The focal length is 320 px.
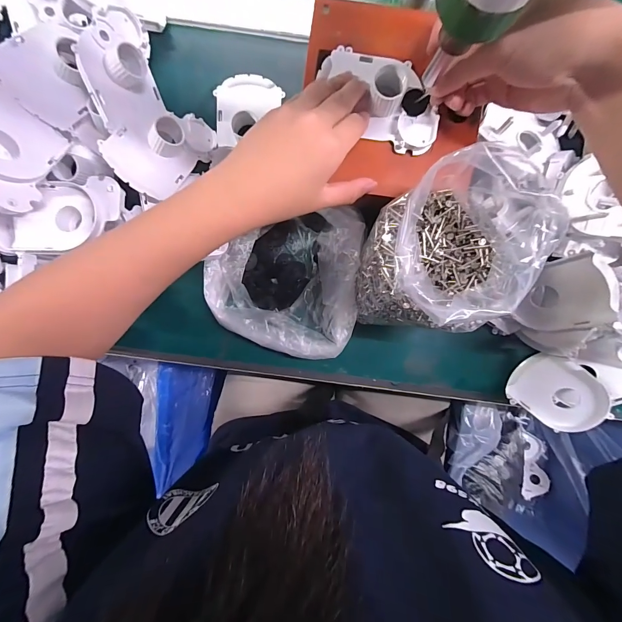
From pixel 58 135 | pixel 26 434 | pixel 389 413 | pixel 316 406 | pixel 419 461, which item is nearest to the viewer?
pixel 26 434

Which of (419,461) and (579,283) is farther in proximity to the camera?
(579,283)

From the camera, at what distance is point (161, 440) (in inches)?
19.85

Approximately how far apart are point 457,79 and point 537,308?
0.723 ft

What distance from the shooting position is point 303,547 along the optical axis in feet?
0.664

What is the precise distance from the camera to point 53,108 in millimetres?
283

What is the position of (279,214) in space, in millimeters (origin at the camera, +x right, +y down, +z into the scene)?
(-24, -72, 240)

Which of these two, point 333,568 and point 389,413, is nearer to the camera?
point 333,568

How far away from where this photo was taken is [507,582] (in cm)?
17.5

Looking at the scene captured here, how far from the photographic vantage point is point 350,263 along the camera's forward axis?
279 mm

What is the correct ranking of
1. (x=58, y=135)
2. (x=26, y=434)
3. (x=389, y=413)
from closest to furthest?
(x=26, y=434) → (x=58, y=135) → (x=389, y=413)

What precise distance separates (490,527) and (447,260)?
0.615 ft

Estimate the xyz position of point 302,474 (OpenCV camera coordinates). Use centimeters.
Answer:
(-0.6, 11.7, 22.9)

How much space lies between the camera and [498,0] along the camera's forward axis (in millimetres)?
151

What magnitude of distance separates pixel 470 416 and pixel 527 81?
45.1 cm

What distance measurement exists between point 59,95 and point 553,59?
1.251 ft

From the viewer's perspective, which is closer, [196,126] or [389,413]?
[196,126]

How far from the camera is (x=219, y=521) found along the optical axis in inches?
7.28

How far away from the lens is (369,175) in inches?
10.84

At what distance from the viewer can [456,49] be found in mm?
195

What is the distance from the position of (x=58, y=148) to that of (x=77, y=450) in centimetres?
25.8

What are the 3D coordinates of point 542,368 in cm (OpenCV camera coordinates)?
(23.8, 5.9, 33.4)

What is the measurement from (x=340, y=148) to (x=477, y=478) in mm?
673
